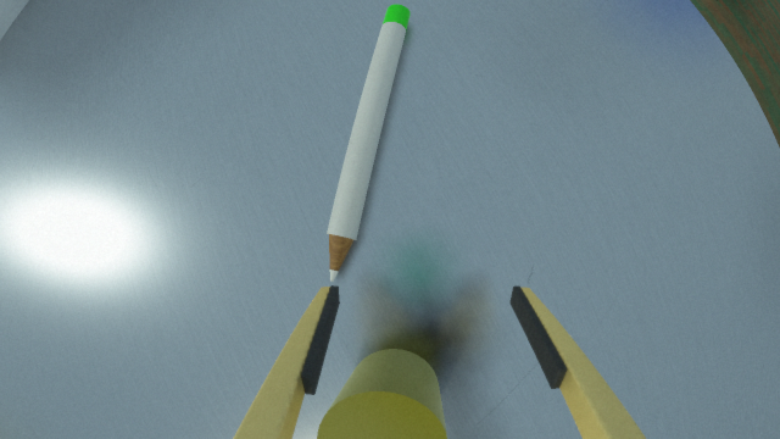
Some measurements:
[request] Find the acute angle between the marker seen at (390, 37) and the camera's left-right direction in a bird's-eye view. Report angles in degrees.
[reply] 78
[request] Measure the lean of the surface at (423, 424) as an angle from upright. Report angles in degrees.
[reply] 90
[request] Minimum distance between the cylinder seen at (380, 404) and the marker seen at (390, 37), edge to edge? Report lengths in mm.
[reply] 37
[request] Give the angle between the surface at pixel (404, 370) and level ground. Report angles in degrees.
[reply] 90
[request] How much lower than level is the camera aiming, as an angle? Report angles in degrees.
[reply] 81
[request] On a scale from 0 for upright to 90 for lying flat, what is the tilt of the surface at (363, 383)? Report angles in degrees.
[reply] 0
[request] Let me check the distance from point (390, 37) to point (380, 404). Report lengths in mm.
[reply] 159
